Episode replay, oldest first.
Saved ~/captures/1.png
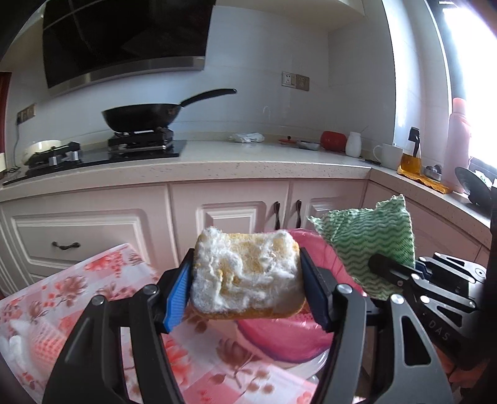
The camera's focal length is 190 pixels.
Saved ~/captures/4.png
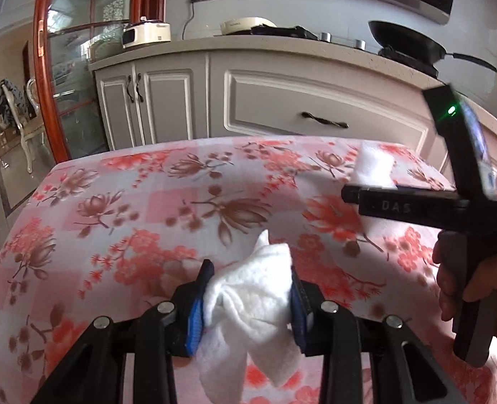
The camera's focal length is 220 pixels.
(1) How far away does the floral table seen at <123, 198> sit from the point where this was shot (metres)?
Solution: 0.233 metres
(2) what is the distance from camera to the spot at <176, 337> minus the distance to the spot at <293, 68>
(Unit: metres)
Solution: -0.428 metres
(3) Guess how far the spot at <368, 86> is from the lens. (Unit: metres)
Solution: 0.429 metres
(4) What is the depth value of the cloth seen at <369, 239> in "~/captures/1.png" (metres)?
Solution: 0.144 metres
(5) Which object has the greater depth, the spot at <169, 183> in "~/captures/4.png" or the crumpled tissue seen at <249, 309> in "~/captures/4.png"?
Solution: the spot at <169, 183> in "~/captures/4.png"
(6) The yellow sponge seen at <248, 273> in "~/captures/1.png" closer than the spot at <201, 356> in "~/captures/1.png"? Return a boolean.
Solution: true
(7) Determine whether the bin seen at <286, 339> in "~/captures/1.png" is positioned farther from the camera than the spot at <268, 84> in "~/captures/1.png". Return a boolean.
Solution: false
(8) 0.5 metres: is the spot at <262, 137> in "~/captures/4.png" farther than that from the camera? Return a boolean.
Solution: false
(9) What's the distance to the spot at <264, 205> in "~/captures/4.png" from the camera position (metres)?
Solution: 0.234 metres
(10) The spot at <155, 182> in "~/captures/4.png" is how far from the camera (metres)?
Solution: 0.258 metres
